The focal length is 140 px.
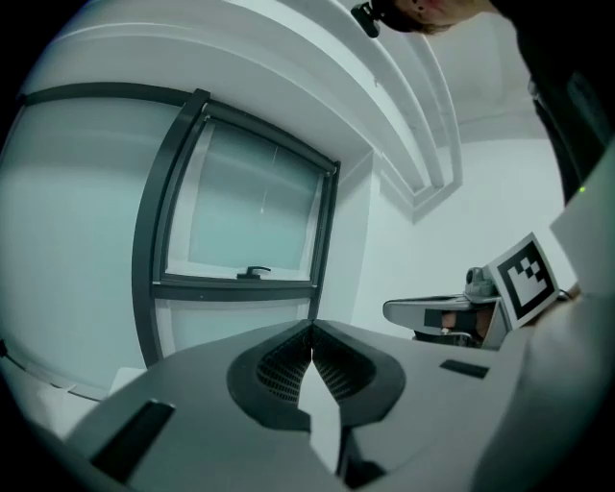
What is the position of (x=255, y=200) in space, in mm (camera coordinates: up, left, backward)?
(233, 271, -686)

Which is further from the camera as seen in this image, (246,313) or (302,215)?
(302,215)

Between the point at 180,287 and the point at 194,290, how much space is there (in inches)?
2.42

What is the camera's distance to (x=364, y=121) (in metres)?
0.693

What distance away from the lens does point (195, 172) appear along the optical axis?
1.667 feet

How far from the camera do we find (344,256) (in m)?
0.786

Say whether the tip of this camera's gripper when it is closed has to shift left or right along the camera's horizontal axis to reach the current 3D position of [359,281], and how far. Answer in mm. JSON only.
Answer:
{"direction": "right", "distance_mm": 243}

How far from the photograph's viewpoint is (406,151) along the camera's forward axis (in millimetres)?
867

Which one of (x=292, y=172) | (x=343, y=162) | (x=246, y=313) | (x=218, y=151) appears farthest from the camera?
(x=343, y=162)

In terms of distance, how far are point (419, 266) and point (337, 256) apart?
1.009 meters

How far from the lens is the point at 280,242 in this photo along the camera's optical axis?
0.789 m

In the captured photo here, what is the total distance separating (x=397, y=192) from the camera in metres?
1.039

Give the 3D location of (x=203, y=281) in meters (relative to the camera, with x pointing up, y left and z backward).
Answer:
(-0.147, 0.452, -0.531)

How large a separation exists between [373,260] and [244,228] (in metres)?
0.690

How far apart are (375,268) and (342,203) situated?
0.433 metres

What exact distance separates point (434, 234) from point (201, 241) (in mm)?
1790

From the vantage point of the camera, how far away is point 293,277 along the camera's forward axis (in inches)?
33.74

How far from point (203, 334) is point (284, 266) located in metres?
0.576

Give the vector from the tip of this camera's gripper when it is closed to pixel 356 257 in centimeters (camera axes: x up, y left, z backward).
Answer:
(0.0, -23.4, -61.6)

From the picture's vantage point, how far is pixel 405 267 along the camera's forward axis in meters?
1.226

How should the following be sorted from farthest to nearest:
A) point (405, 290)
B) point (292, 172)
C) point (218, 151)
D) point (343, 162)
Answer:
1. point (405, 290)
2. point (343, 162)
3. point (292, 172)
4. point (218, 151)

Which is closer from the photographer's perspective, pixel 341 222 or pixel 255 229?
pixel 255 229

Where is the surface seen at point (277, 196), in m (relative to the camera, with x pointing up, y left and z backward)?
(0.272, 0.172, -0.751)

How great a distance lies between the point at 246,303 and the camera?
698mm

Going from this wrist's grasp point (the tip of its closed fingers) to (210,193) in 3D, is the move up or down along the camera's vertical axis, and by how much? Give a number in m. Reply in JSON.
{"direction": "up", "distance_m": 0.295}

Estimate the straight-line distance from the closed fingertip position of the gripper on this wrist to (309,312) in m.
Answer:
0.892
